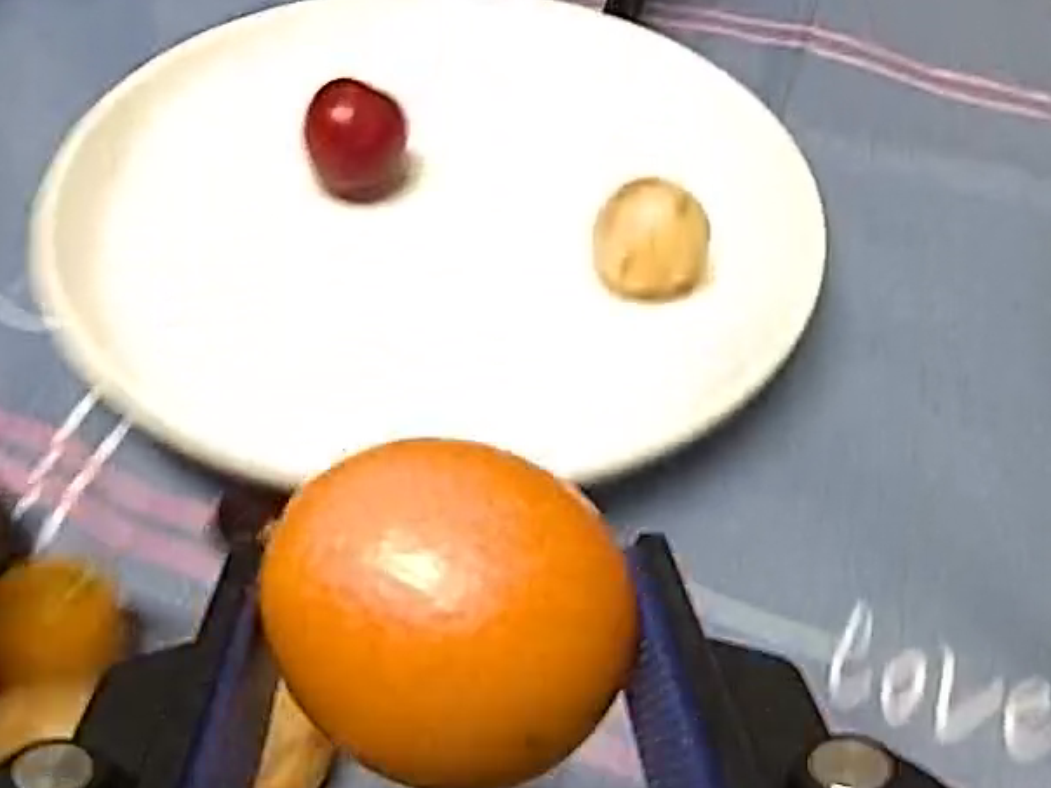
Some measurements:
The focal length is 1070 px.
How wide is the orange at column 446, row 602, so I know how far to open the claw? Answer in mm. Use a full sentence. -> The orange at column 446, row 602 has a width of 36 mm.
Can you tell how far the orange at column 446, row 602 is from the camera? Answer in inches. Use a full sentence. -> From where the picture was taken, the orange at column 446, row 602 is about 3.8 in away.
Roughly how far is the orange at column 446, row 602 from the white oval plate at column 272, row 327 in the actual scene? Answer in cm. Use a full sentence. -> The orange at column 446, row 602 and the white oval plate at column 272, row 327 are 24.7 cm apart.
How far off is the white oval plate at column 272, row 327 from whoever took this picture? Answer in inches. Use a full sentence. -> From the viewpoint of this photo, the white oval plate at column 272, row 327 is 13.3 in away.
